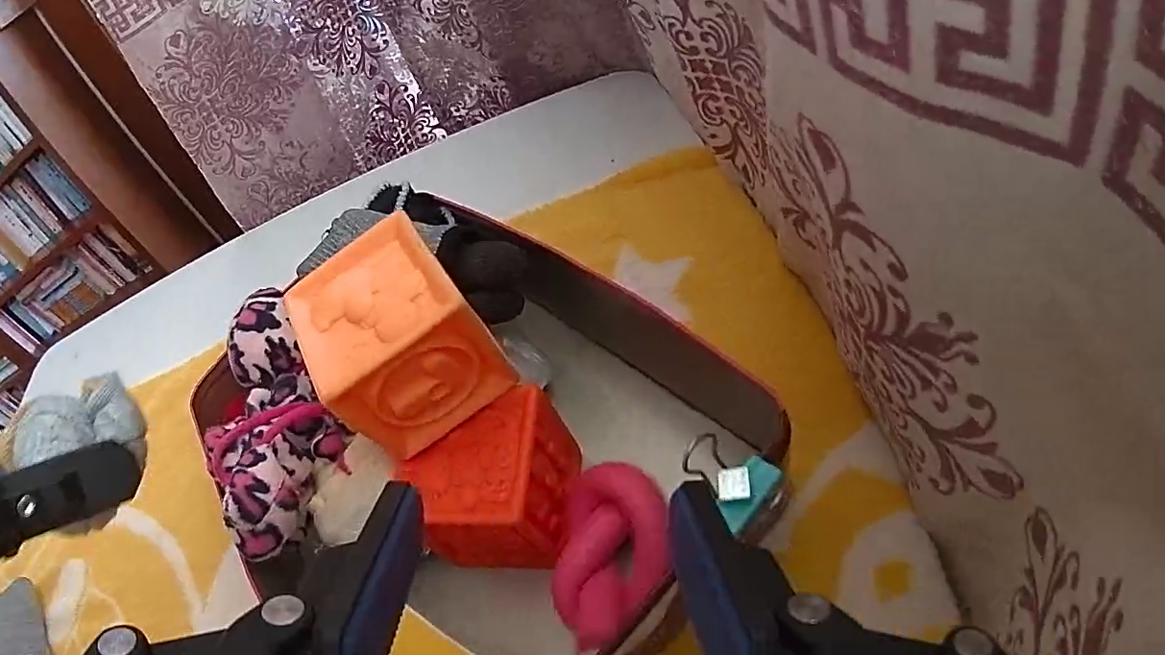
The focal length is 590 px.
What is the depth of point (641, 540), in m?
0.18
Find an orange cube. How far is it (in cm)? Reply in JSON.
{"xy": [402, 357], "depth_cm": 17.3}
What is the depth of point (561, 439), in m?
0.22
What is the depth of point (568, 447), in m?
0.22
